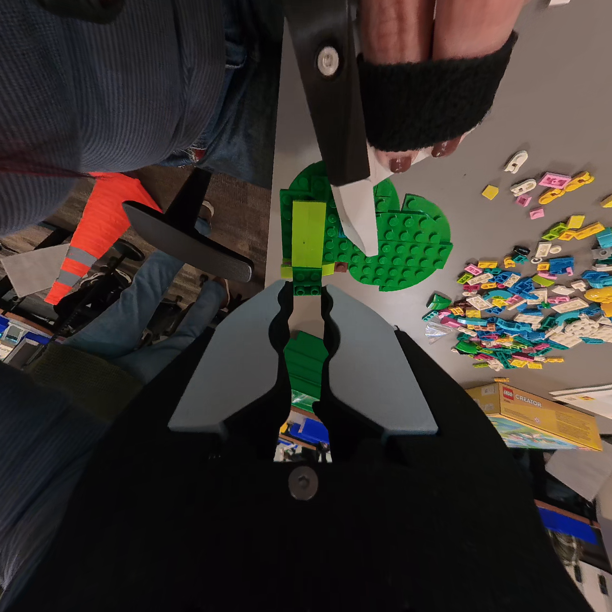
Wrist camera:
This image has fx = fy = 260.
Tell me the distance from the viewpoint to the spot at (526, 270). The depth is 10.3 inches.
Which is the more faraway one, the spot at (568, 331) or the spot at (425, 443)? The spot at (568, 331) is deeper.
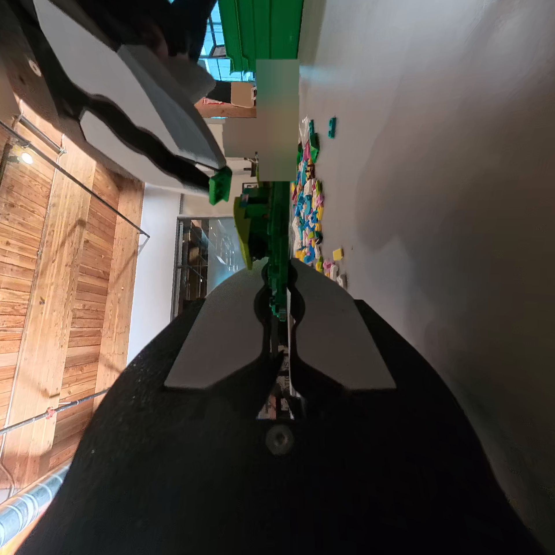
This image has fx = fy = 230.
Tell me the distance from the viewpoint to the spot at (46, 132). The depth is 112.6 inches.
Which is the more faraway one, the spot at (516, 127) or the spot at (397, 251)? The spot at (397, 251) is deeper.
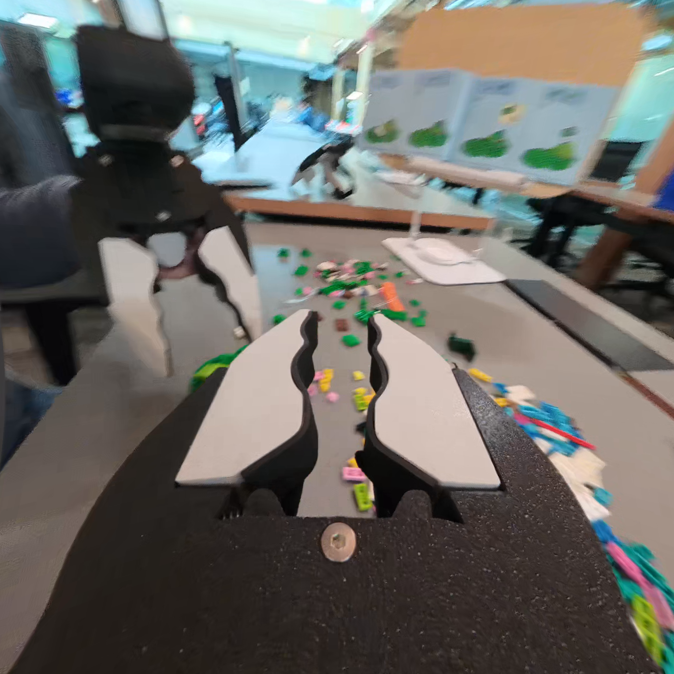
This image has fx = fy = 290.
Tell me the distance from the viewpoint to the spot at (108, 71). The depth is 4.8 inches.
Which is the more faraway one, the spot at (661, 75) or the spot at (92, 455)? The spot at (661, 75) is deeper.
